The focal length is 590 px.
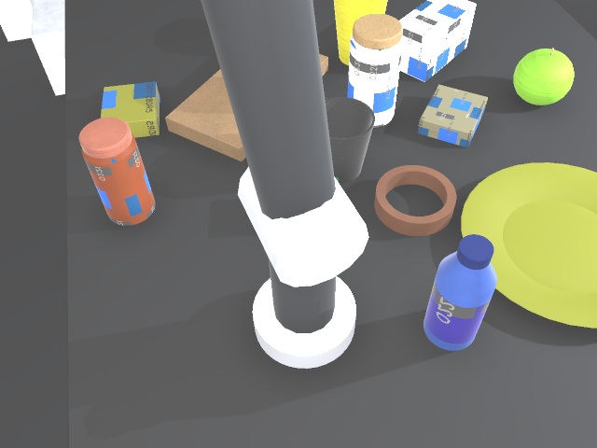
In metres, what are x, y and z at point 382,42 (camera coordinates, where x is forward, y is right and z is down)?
(0.726, 0.104, -0.224)

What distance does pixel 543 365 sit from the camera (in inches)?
23.49

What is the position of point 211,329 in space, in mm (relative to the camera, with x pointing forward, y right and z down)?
(634, -94, 113)

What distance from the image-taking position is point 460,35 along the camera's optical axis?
91.2 centimetres

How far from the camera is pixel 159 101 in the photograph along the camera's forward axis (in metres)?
0.887

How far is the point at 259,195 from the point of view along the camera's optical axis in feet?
1.470

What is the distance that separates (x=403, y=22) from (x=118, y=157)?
0.474 metres

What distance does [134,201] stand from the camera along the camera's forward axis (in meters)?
0.697

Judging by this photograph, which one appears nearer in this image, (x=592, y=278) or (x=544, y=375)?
(x=544, y=375)

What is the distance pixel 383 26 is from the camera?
74.2 centimetres

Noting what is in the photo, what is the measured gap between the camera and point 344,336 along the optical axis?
587 millimetres

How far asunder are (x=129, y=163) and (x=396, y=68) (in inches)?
14.28

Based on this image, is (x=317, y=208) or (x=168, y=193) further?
(x=168, y=193)

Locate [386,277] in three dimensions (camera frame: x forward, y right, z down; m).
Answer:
(0.670, 0.101, 0.061)

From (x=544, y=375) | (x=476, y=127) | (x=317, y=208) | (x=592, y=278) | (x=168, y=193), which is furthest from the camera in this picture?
(x=476, y=127)

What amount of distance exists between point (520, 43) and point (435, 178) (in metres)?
0.376

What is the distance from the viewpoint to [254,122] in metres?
0.375

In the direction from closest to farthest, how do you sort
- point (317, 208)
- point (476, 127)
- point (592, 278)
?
1. point (317, 208)
2. point (592, 278)
3. point (476, 127)

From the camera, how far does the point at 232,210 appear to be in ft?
2.435

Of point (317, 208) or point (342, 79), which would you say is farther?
point (342, 79)

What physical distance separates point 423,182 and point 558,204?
0.166 meters

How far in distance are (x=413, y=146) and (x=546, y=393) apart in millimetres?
369

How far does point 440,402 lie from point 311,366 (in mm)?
132
